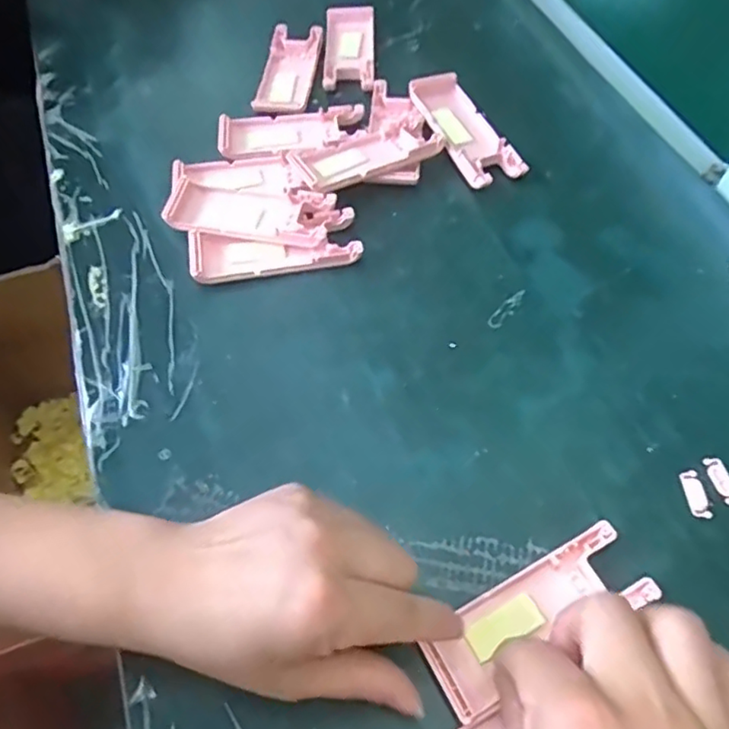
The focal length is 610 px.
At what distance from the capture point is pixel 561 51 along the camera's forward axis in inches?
18.63

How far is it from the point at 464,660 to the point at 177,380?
0.20 m

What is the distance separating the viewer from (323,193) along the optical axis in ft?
1.29

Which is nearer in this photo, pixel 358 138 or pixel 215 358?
pixel 215 358

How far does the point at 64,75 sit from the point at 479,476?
1.493 ft

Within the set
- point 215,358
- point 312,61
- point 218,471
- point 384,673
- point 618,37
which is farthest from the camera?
point 618,37

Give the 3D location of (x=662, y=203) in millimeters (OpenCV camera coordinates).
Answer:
(194, -105, 396)

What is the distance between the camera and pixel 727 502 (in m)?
0.30

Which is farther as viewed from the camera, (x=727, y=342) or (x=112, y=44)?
(x=112, y=44)

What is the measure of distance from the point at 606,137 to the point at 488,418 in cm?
23.4

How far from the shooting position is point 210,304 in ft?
1.21

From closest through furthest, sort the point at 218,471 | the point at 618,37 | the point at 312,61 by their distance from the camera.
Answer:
1. the point at 218,471
2. the point at 312,61
3. the point at 618,37

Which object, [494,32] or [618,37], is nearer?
[494,32]

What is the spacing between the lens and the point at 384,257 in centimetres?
38.8

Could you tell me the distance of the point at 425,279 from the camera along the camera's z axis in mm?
380

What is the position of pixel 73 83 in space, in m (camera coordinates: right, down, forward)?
(-0.232, -0.225, 0.485)

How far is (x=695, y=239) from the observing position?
0.38 metres

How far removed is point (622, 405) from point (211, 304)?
244 millimetres

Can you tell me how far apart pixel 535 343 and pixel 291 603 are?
0.21m

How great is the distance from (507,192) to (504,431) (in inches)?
7.00

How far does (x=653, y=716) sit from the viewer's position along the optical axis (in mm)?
176

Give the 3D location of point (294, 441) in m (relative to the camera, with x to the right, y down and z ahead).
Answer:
(-0.038, 0.041, 0.324)

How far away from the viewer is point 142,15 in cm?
53.7
